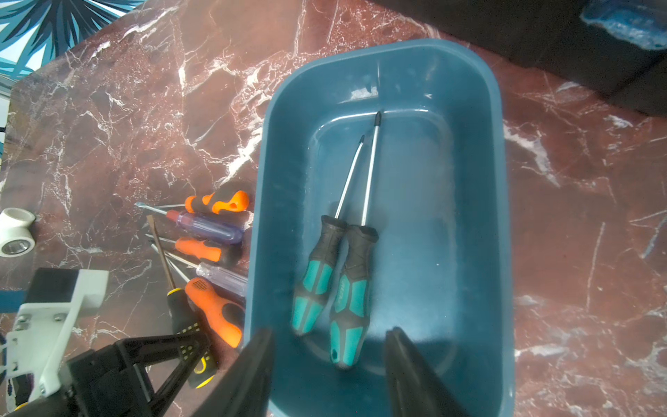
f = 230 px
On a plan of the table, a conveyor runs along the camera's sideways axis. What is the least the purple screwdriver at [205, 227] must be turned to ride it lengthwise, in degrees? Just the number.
14
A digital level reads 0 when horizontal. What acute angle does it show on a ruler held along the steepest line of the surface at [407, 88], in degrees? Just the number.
84
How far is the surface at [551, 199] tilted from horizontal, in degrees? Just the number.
0
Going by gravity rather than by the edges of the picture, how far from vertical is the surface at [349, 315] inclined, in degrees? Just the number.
82
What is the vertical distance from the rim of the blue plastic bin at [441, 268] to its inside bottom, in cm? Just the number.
6.2
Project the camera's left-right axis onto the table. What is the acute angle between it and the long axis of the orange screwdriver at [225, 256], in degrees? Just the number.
10
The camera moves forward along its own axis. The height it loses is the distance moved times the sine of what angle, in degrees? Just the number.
71
